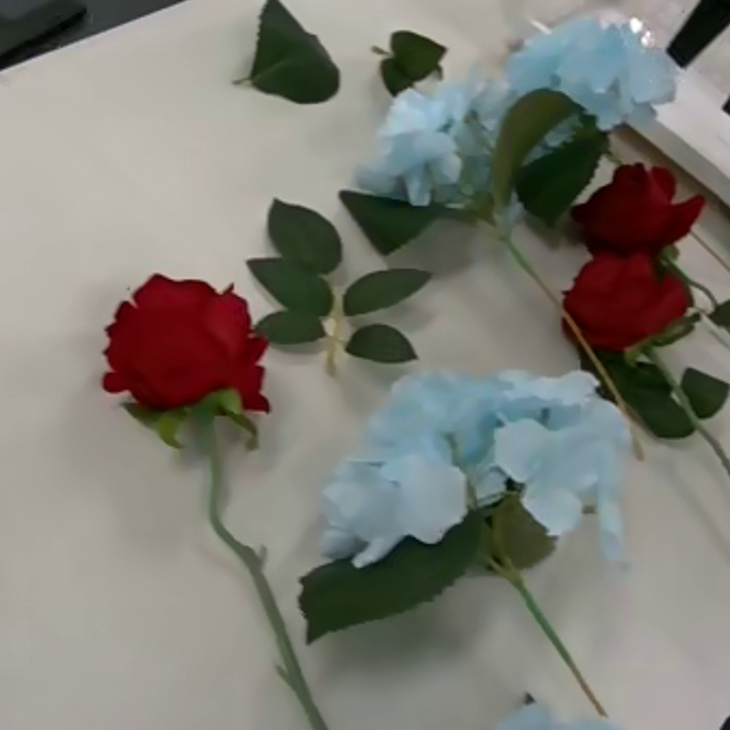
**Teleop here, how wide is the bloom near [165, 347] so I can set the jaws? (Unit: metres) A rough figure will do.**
Approximately 0.08 m.

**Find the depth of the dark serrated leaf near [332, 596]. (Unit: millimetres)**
Approximately 376 mm.

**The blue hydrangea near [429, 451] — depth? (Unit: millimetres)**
Approximately 414 mm.

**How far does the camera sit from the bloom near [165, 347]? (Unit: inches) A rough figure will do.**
Approximately 16 in.

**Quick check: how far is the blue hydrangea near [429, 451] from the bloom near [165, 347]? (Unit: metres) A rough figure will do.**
Approximately 0.14 m.

